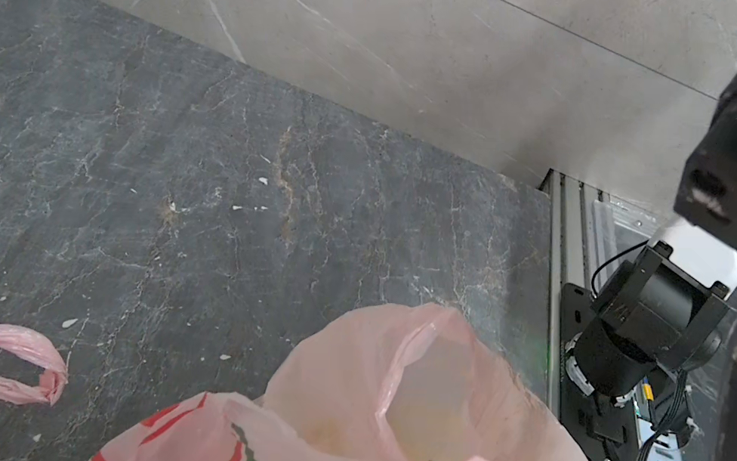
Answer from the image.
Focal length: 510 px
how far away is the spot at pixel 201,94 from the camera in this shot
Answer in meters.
Close to 0.618 m.
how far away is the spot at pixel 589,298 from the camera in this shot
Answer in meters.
Close to 0.521 m.
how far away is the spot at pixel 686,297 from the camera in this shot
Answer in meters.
Close to 0.358 m.
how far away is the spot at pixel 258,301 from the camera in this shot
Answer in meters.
Close to 0.439 m.
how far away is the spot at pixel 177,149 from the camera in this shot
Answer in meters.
Close to 0.543 m.
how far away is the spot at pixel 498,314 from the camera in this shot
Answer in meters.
Close to 0.490 m.
